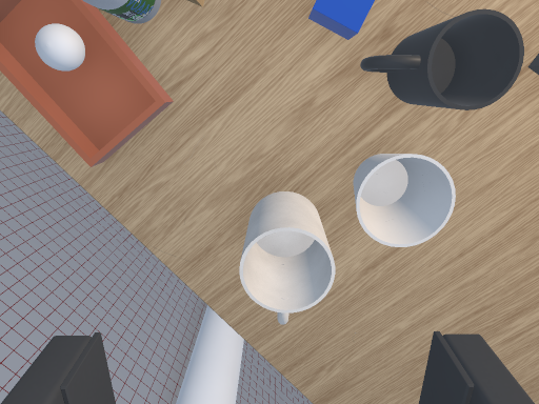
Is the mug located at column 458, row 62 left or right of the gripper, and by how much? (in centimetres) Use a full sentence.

Taken left-right from the claw, the mug located at column 458, row 62 is located 18.0 centimeters to the right.

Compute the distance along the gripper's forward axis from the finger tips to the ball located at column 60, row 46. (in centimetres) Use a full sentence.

For the fingertips to be even with the ball located at column 60, row 46, the arm must advance 27.5 centimeters.

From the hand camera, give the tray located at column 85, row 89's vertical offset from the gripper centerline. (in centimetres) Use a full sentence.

Seen from the wrist camera, the tray located at column 85, row 89 sits off the gripper axis vertically, at 4.2 centimeters up.

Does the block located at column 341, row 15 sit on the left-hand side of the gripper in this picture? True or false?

False

